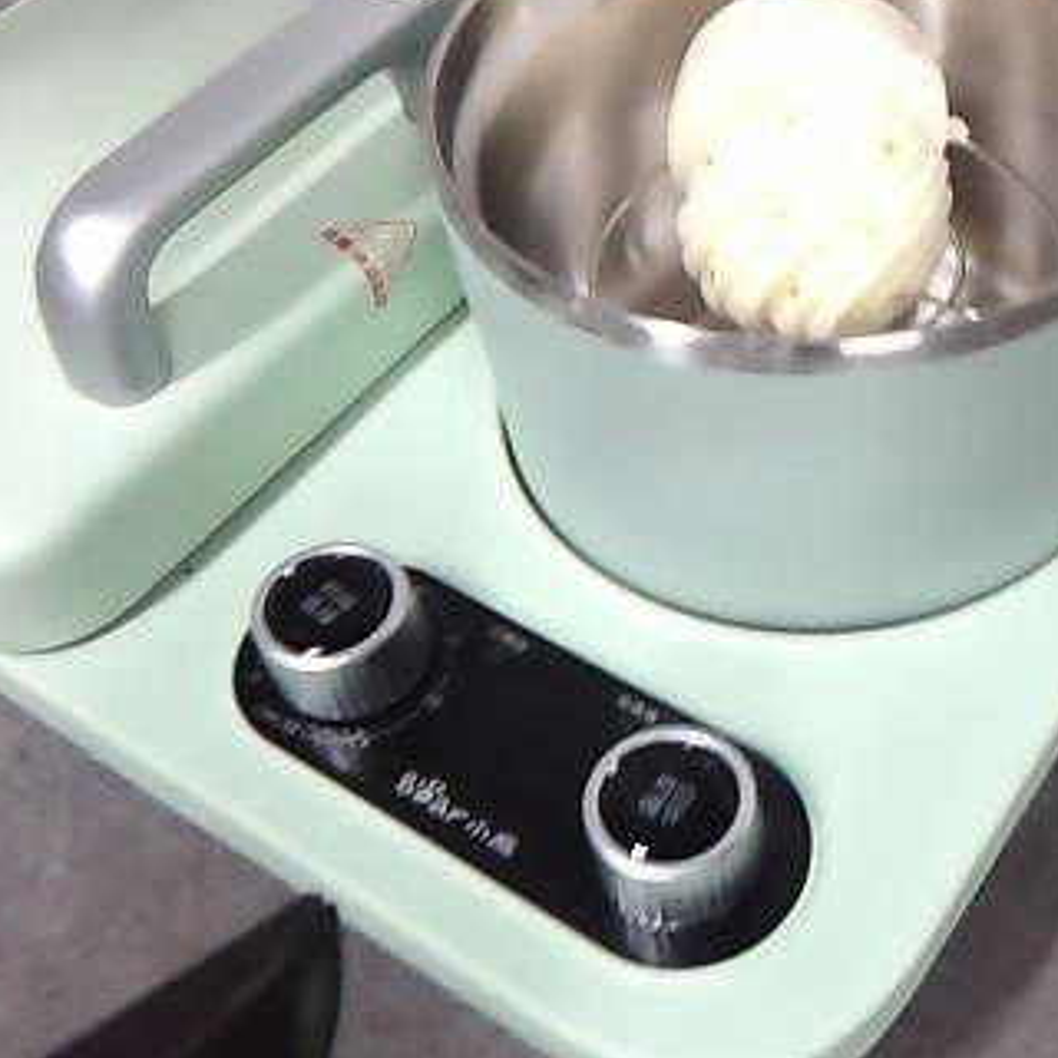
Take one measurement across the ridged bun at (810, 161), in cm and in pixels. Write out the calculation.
Physical size ≈ 6.2 cm
Edge pixels: (670, 141), (951, 183)
Size in pixels = √((951 − 670)² + (183 − 141)²) = 284 px
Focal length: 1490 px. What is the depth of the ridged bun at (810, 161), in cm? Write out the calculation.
Depth = focal length × physical size / size in pixels = 1490 × 6.2 / 284 = 32.5 cm
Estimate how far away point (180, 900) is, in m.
0.352
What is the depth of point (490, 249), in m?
0.276
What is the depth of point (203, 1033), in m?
0.096
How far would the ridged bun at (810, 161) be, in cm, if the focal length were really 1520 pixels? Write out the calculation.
Depth = focal length × physical size / size in pixels = 1520 × 6.2 / 284 = 33.2 cm
